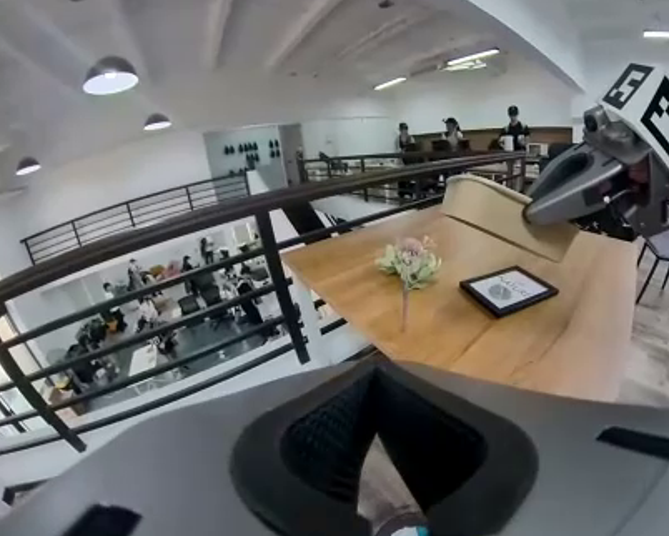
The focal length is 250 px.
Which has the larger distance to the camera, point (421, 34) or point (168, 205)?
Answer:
point (168, 205)
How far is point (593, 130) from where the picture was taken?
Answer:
approx. 0.14 metres
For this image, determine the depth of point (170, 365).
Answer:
approx. 1.03 metres
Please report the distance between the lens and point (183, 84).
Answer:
approx. 4.12 metres
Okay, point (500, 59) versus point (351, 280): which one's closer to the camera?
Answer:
point (351, 280)
